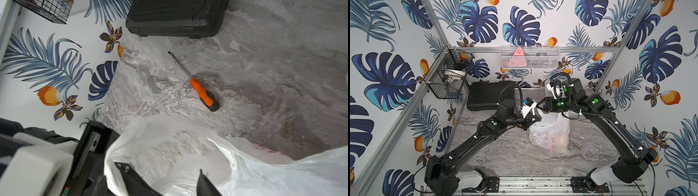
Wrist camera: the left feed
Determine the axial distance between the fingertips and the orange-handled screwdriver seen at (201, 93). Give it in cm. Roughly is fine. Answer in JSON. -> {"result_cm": 31}
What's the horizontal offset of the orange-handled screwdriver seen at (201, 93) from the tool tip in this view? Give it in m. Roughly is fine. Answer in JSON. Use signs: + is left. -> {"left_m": -0.13}
